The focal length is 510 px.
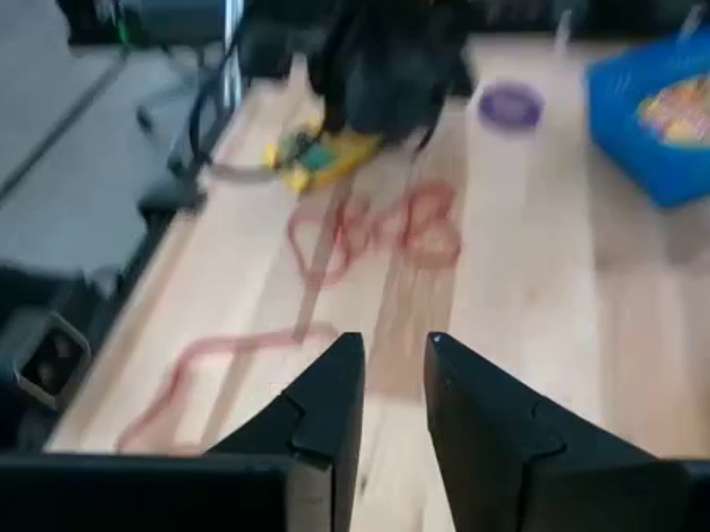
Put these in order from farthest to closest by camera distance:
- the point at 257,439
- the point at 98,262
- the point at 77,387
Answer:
the point at 98,262 → the point at 77,387 → the point at 257,439

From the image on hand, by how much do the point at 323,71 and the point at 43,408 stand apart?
288 mm

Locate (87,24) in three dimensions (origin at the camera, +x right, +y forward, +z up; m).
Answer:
(-0.329, 0.615, 0.297)

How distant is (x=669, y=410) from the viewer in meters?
0.273

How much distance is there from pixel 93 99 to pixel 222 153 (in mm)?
2120

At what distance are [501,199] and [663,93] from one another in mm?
153

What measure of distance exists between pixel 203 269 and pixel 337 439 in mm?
341

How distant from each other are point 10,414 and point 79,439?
0.048 meters

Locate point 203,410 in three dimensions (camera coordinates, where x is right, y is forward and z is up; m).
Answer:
(-0.093, 0.311, -0.089)

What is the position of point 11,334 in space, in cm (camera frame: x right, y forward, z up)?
(-20.5, 29.8, -4.1)

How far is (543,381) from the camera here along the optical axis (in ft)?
0.959

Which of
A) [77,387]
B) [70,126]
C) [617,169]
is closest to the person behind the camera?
[77,387]

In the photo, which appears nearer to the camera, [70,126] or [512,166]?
[512,166]

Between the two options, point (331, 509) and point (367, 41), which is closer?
point (331, 509)

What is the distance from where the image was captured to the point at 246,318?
0.349 m

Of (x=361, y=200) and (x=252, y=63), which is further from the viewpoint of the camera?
(x=361, y=200)

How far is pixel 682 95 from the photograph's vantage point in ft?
1.276

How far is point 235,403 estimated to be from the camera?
0.310 m

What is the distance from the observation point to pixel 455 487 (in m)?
0.084

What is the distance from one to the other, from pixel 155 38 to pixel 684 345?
2.095 feet

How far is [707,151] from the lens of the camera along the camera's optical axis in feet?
1.054

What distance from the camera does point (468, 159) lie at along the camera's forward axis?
417mm

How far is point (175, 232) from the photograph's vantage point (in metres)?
0.413
